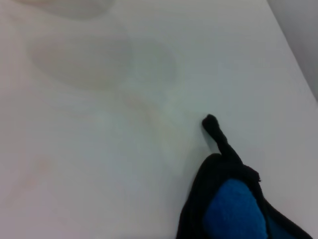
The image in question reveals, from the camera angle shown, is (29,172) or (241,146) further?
(241,146)

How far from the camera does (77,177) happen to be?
161 millimetres

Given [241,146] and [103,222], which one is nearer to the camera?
[103,222]

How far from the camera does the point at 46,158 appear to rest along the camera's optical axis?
0.16m

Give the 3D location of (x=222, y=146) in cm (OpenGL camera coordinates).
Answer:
(4.2, -1.9, -21.3)

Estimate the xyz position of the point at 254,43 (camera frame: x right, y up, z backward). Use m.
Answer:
(0.088, 0.073, -0.288)

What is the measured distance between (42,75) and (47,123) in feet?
0.10

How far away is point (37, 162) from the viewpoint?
15.5cm

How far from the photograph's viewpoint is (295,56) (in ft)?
1.08

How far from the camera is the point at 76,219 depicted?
0.501 ft

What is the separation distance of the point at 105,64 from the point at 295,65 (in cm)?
20.0

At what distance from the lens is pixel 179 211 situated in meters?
0.18

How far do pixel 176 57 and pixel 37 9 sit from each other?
102mm

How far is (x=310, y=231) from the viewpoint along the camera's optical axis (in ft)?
0.72

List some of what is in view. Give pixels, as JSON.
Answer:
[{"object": "rag", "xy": [234, 213]}]

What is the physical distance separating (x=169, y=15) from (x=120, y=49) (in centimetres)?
6.3

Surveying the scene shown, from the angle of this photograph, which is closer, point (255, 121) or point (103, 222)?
point (103, 222)

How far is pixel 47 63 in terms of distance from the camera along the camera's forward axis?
182 mm
